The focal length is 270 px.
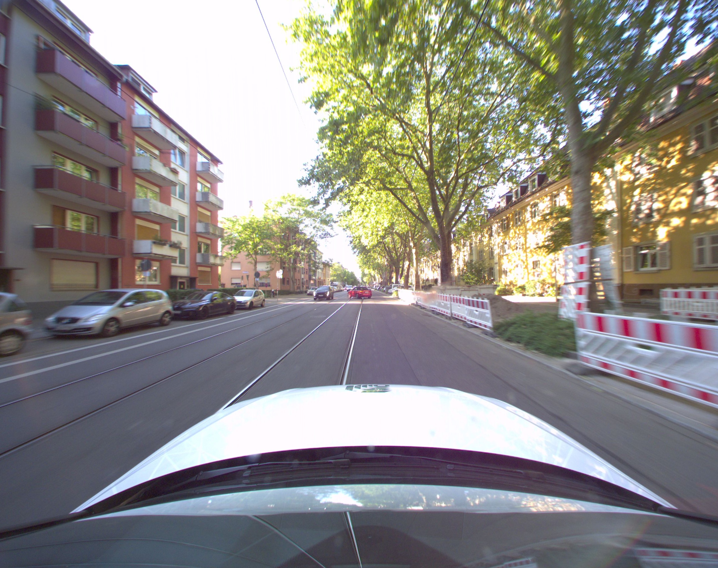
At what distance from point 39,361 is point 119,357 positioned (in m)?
1.55

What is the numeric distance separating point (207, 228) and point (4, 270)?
1336 centimetres

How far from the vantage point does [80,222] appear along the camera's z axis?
15084 mm

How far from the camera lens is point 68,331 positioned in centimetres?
842

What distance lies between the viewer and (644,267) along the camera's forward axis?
19.2m

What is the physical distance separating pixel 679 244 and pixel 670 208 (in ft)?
6.99

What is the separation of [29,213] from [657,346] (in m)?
22.0

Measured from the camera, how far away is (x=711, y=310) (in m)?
10.1

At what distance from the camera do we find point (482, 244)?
1619 inches

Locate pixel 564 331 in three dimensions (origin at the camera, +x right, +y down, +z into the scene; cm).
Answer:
(445, 107, 595)

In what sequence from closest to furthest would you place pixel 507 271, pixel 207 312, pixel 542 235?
pixel 207 312 < pixel 542 235 < pixel 507 271

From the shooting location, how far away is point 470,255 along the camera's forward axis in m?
45.4

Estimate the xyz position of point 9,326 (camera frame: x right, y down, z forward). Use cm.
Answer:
(-862, 106, 652)

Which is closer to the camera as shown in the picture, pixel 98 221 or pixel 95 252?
pixel 95 252

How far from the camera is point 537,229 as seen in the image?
27.0 meters

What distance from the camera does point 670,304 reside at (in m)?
9.93

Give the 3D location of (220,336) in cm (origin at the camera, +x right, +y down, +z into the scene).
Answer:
(-450, 166, 844)

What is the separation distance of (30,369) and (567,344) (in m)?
10.8

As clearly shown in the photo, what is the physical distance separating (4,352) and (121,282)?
1242 centimetres

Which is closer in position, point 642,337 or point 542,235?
point 642,337

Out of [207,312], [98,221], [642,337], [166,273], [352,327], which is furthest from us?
[166,273]

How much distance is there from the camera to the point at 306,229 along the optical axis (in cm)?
4174
